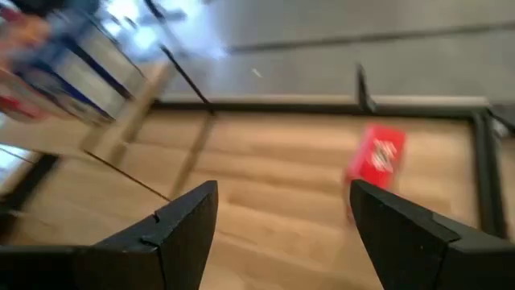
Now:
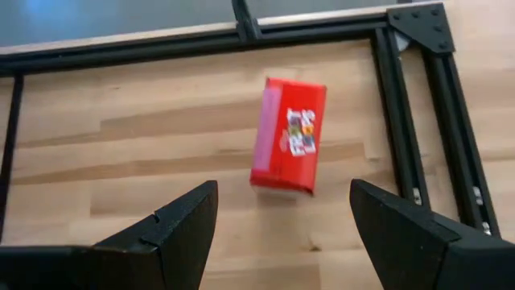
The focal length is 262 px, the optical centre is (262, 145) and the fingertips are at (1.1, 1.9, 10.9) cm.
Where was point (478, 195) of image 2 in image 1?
out of view
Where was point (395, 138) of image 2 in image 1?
[483, 202]
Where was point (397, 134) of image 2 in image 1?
[484, 200]
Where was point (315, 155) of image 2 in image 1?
[391, 177]
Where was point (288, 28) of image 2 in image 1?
[397, 107]
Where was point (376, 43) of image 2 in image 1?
[475, 128]
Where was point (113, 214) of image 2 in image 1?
[242, 205]
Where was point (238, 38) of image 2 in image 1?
[357, 108]
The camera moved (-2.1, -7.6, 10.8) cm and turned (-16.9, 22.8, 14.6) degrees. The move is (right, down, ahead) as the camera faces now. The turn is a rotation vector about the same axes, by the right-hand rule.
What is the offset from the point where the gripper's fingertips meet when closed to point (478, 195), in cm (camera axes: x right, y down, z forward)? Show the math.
Same point in image 1: out of view, so can't triangulate
Estimated depth: about 24.8 cm
Right of the camera: about 20.7 cm
Down from the camera: about 4.8 cm
Offset = (right, down, depth) - fingertips = (20.7, 4.8, 24.8) - (1.1, 1.9, 10.9) = (19.6, 2.9, 13.9) cm
Between the fingers? no
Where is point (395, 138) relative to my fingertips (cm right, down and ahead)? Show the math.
Same point in image 1: (483, 202)
Lens distortion: small
Corrected for the turn = (483, 202) rotated by (16.9, -22.8, -14.6) degrees = (342, 86)
Shift in x = 342 - 395 = -53 px
Pixels from centre = 342 - 262 = 80 px
Depth = (focal length * move right - pixels from centre * move ahead) / shift = (262 * (-2.1) - 80 * 10.8) / (-53) = (-550.2 - 864) / (-53) = -1414.2 / (-53) = 26.7 cm
Right of the camera = (x - centre x) * depth / focal length = (395 - 262) * 26.7 / 262 = 13.6 cm
Down from the camera = (y - centre y) * depth / focal length = (138 - 145) * 26.7 / 262 = -0.7 cm
Offset = (right, down, depth) - fingertips = (13.6, -0.7, 26.7) - (1.1, 1.9, 10.9) = (12.5, -2.6, 15.8) cm
Between the fingers? no
